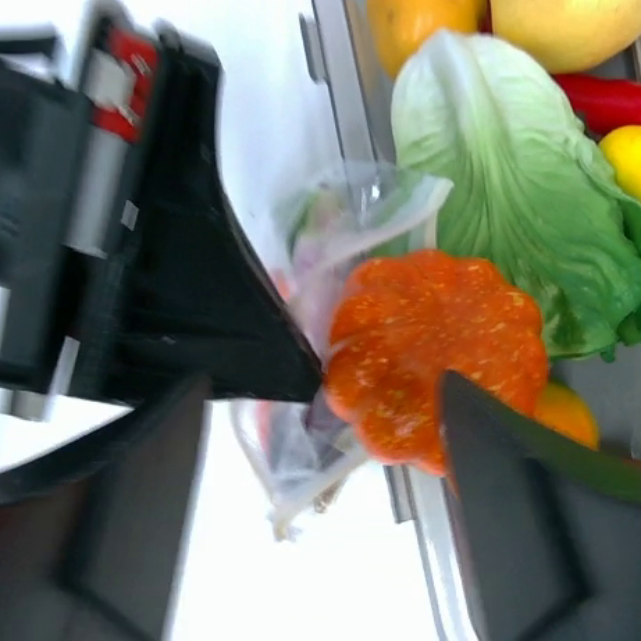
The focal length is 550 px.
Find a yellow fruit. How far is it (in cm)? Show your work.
Position in the image: (408, 4)
Endpoints: (370, 25), (480, 25)
Apparent span = 480 - 370 = 110 px
True span ≈ 5.9 cm
Depth = focal length · true span / apparent span = 550 · 5.9 / 110 = 29.5 cm
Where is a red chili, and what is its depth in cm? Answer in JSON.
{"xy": [608, 104], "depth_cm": 26.6}
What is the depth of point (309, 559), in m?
0.349
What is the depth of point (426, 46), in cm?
26.7
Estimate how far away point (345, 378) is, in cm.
18.5
